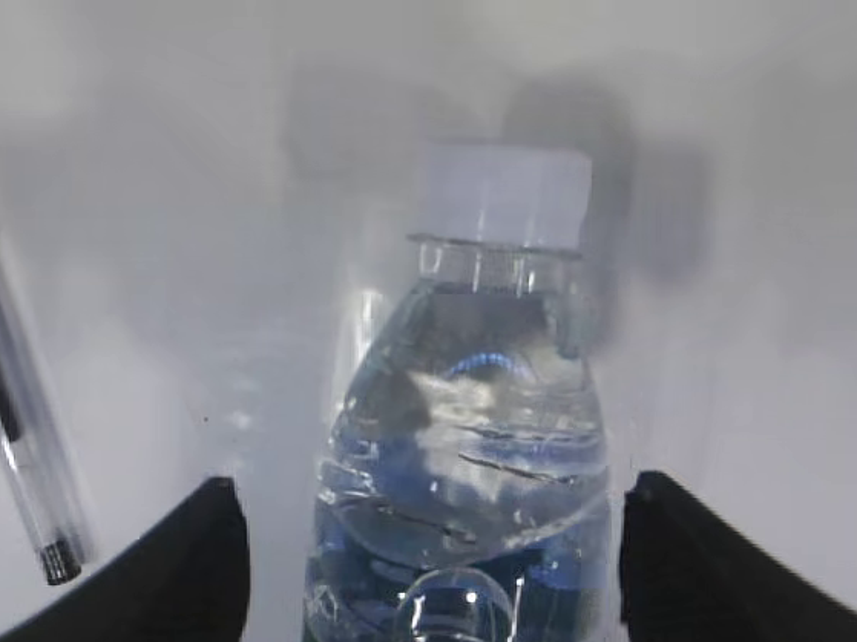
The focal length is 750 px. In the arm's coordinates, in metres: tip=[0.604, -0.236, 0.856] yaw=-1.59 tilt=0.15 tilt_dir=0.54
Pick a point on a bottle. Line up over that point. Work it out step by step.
Bottle: at (459, 560)
Going straight down, the gripper lands at: (431, 480)
Offset right in the picture ≈ 0.005 m
Offset up in the picture ≈ -0.012 m
Picture right, in the arm's axes = (cos(yaw), sin(yaw)) = (cos(-1.59), sin(-1.59)) = (-0.019, -1.000)
Picture up, in the arm's axes = (-sin(yaw), cos(yaw)) = (1.000, -0.019)
Move = offset right × picture right + offset up × picture up = 0.005 × (-0.019, -1.000) + (-0.012) × (1.000, -0.019) = (-0.012, -0.005) m
New position = tip + move = (0.604, -0.236) + (-0.012, -0.005) = (0.592, -0.241) m
Distance to move = √((-0.012)² + (-0.005)²) = 0.013 m
Already lined up (within 0.02 m)? 0.013 < 0.02, so yes
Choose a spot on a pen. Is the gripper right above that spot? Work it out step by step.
Pen: at (32, 455)
Going straight down, the gripper lands at: (431, 480)
Offset right in the picture ≈ -0.101 m
Offset up in the picture ≈ -0.022 m (measured in the arm's xy plane; from this camera angle, the point appears above the landing spot)
Picture right, in the arm's axes = (cos(yaw), sin(yaw)) = (cos(-1.59), sin(-1.59)) = (-0.019, -1.000)
Picture up, in the arm's axes = (-sin(yaw), cos(yaw)) = (1.000, -0.019)
Move = offset right × picture right + offset up × picture up = -0.101 × (-0.019, -1.000) + (-0.022) × (1.000, -0.019) = (-0.020, 0.101) m
New position = tip + move = (0.604, -0.236) + (-0.020, 0.101) = (0.584, -0.135) m
Distance to move = √((-0.020)² + 0.101²) = 0.103 m
Lined up (within 0.02 m)? 0.103 ≥ 0.02, so no
